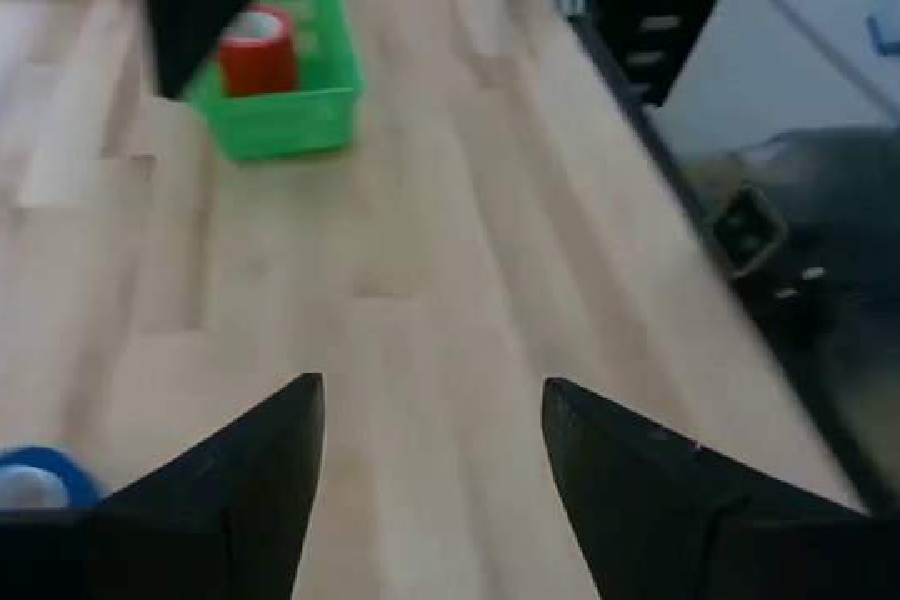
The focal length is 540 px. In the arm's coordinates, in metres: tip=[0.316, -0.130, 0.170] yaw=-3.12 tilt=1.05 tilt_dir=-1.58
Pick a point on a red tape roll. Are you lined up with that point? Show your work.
Red tape roll: pixel (259, 52)
Going straight down, the gripper lands: below the picture
Gap right in the picture ≈ -0.097 m
Gap up in the picture ≈ 0.332 m
Picture right, in the arm's axes = (cos(yaw), sin(yaw)) = (cos(-3.12), sin(-3.12)) = (-1.000, -0.022)
Picture up, in the arm's axes = (-sin(yaw), cos(yaw)) = (0.022, -1.000)
Move = gap right · picture right + gap up · picture up = -0.097 · (-1.000, -0.022) + 0.332 · (0.022, -1.000) = (0.104, -0.330) m
New position = tip + move = (0.316, -0.130) + (0.104, -0.330) = (0.420, -0.460) m
Length of the move = √(0.104² + (-0.330)²) = 0.346 m
Lined up (within 0.02 m)? 0.346 ≥ 0.02, so no
